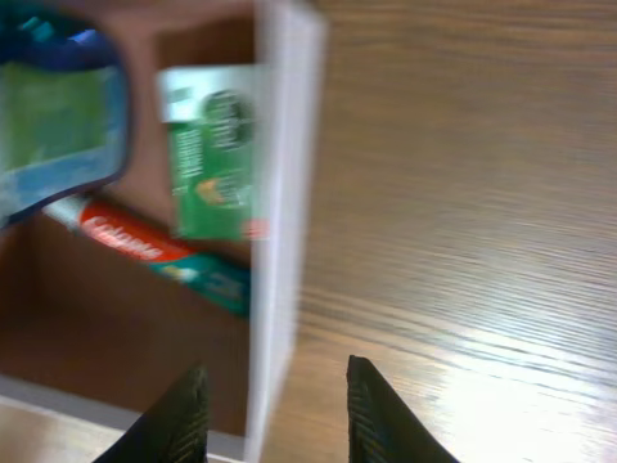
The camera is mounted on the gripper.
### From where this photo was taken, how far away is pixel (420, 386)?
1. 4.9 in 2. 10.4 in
2

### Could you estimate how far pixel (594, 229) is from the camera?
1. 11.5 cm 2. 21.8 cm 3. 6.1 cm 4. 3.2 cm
2

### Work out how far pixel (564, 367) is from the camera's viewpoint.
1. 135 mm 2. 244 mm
2

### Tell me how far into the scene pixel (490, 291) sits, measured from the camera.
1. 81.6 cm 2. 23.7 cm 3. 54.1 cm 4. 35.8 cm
2

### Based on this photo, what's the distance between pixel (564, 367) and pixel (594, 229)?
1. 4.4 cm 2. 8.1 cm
2

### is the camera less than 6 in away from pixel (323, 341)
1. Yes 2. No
2

